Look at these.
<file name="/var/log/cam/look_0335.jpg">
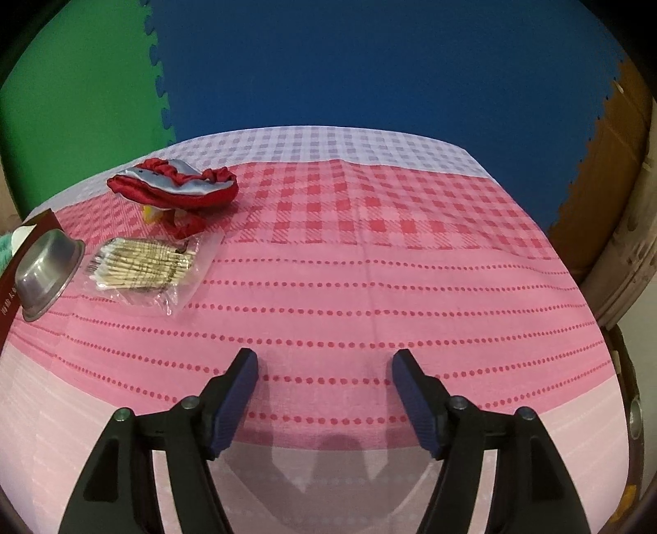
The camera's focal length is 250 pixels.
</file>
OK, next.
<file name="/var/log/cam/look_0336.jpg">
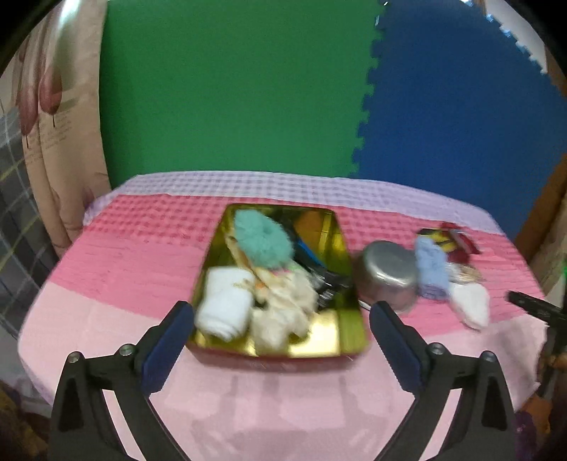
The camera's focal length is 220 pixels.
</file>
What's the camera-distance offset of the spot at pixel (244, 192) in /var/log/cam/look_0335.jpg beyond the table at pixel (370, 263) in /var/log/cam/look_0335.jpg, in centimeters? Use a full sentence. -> Taking the table at pixel (370, 263) in /var/log/cam/look_0335.jpg as the reference, the spot at pixel (244, 192) in /var/log/cam/look_0335.jpg is farther away by 6.8 centimeters.
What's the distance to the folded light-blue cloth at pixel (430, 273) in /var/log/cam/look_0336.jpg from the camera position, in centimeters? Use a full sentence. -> Measured from the camera, the folded light-blue cloth at pixel (430, 273) in /var/log/cam/look_0336.jpg is 26.4 centimeters away.
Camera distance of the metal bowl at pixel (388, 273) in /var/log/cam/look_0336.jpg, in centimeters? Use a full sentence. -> The metal bowl at pixel (388, 273) in /var/log/cam/look_0336.jpg sits 25.1 centimeters from the camera.
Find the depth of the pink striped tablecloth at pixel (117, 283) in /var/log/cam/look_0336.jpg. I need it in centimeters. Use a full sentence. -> Judging by eye, the pink striped tablecloth at pixel (117, 283) in /var/log/cam/look_0336.jpg is 25.2 centimeters from the camera.
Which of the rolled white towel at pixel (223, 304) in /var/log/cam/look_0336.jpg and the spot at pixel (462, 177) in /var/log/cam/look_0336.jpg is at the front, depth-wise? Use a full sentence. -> Of the rolled white towel at pixel (223, 304) in /var/log/cam/look_0336.jpg and the spot at pixel (462, 177) in /var/log/cam/look_0336.jpg, the lower depth value goes to the rolled white towel at pixel (223, 304) in /var/log/cam/look_0336.jpg.
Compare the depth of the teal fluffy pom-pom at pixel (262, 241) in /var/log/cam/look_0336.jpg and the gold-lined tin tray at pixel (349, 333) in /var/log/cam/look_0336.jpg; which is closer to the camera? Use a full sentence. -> Of the two, the teal fluffy pom-pom at pixel (262, 241) in /var/log/cam/look_0336.jpg and the gold-lined tin tray at pixel (349, 333) in /var/log/cam/look_0336.jpg, the one nearest the camera is the gold-lined tin tray.
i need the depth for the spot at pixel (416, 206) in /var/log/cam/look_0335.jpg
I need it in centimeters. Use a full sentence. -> The spot at pixel (416, 206) in /var/log/cam/look_0335.jpg has a depth from the camera of 21.9 centimeters.
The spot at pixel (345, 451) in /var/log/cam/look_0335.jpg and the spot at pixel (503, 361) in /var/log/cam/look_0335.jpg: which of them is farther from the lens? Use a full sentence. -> Ranking the spot at pixel (345, 451) in /var/log/cam/look_0335.jpg and the spot at pixel (503, 361) in /var/log/cam/look_0335.jpg by depth, the farther comes out as the spot at pixel (503, 361) in /var/log/cam/look_0335.jpg.
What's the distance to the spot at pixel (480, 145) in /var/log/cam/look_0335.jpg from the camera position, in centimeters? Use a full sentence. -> The photo places the spot at pixel (480, 145) in /var/log/cam/look_0335.jpg at a depth of 38.2 centimeters.
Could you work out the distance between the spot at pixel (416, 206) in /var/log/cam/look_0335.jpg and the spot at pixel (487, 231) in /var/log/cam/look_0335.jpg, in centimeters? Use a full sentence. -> Taking depth into account, the spot at pixel (416, 206) in /var/log/cam/look_0335.jpg and the spot at pixel (487, 231) in /var/log/cam/look_0335.jpg are 7.4 centimeters apart.
